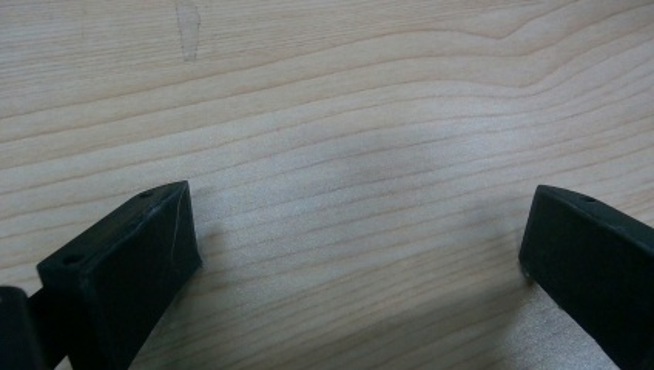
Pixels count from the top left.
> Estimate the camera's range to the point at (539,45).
13.4 cm.
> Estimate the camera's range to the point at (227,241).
10.3 cm.
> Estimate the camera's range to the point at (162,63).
13.0 cm.
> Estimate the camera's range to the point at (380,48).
13.3 cm.
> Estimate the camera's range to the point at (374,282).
9.8 cm.
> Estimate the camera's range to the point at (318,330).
9.3 cm.
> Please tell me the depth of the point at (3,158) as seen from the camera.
11.4 cm.
